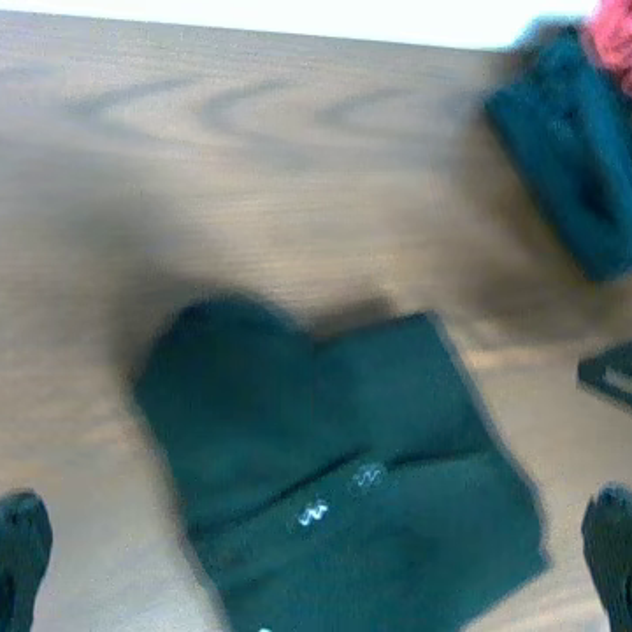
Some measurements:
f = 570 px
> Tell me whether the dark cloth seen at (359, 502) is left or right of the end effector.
right
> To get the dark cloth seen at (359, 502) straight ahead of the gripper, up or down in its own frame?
down
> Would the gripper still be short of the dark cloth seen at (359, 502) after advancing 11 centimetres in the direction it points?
yep
